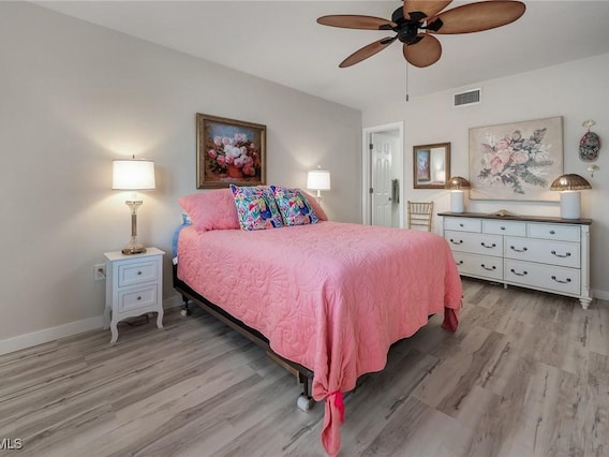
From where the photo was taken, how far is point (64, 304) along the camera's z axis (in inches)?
88.5

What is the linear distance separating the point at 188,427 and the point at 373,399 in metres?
0.96

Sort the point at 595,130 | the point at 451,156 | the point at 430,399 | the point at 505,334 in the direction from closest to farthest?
1. the point at 430,399
2. the point at 505,334
3. the point at 595,130
4. the point at 451,156

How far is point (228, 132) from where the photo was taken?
318 cm

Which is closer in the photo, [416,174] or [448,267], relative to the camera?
[448,267]

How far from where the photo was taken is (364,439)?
1367 millimetres

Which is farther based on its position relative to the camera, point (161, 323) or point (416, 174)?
point (416, 174)

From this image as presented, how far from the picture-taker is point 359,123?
4.96 m

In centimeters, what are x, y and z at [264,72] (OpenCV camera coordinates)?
(-46, -174, 330)

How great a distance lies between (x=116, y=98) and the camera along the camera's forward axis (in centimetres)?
242

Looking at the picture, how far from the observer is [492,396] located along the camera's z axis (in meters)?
1.66

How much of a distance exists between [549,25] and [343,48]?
164cm

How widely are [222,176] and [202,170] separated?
0.24m

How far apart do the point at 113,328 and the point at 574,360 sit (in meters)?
3.18

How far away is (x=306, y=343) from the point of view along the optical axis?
1.42 metres

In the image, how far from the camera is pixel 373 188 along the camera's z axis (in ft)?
16.7

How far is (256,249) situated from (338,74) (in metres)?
2.56

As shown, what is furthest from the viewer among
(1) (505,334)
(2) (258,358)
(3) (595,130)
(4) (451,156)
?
(4) (451,156)

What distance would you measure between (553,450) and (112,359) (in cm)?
245

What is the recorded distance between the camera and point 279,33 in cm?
250

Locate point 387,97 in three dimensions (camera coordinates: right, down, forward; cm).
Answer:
(117, -187, 429)

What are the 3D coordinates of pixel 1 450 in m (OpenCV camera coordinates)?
(-1.33, 0.97, 1.25)

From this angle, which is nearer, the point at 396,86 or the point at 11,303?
the point at 11,303
